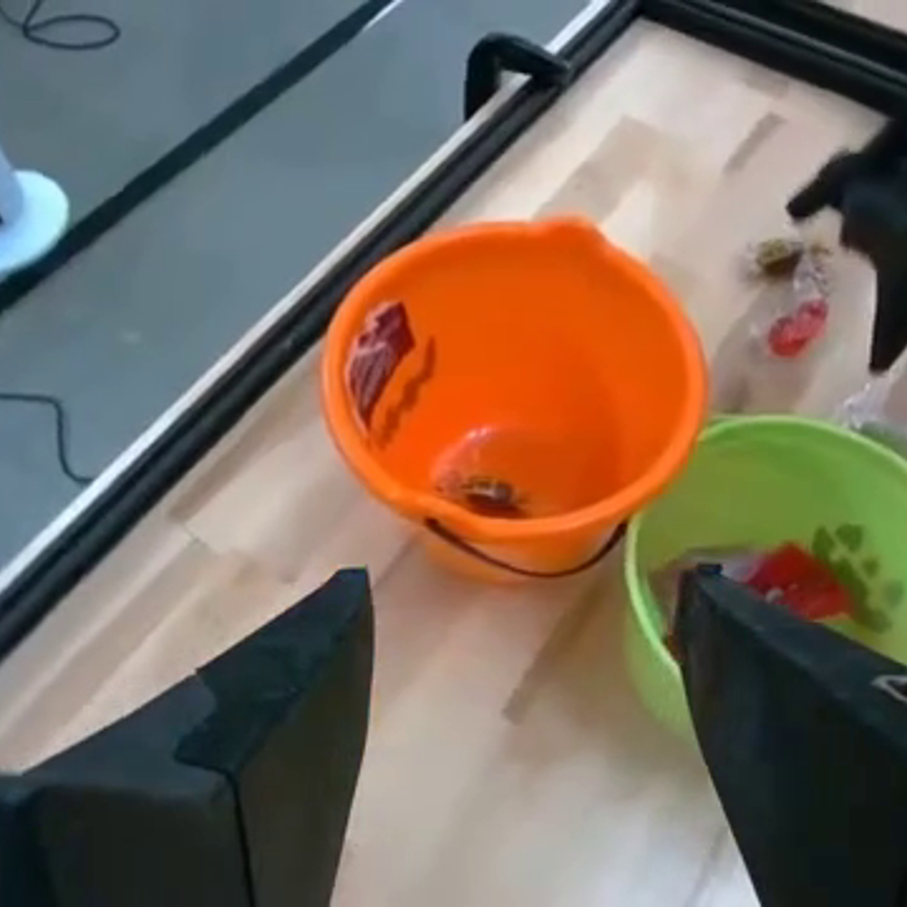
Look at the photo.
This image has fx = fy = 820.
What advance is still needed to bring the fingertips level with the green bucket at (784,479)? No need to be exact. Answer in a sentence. Only counting the approach direction, the green bucket at (784,479) is forward of the fingertip plane by 11 in.
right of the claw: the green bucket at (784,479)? yes
